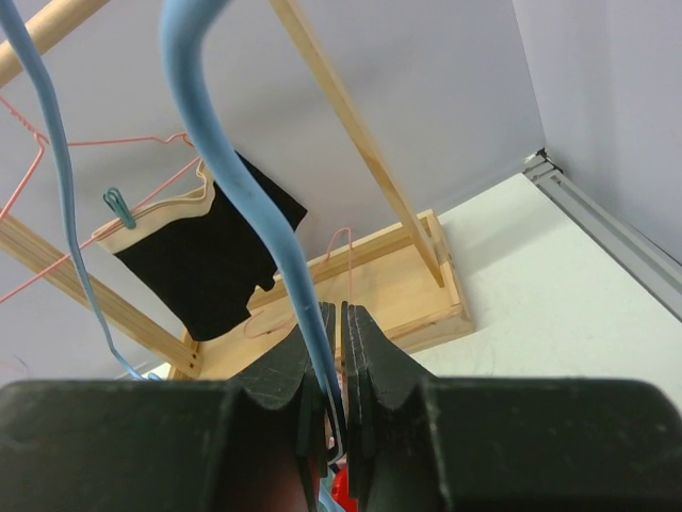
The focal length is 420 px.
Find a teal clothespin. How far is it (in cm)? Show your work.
Position in the image: (112, 196)
Opposite edges: (108, 190), (134, 226)
Size in the image = sqrt((134 - 108)^2 + (226 - 190)^2) = 44 px
Actual size: about 5.6 cm
Distance from the camera = focal length * actual size / size in the image = 420 * 5.6 / 44 = 53.5 cm
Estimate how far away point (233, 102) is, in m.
0.643
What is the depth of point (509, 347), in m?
0.553
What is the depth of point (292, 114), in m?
0.667
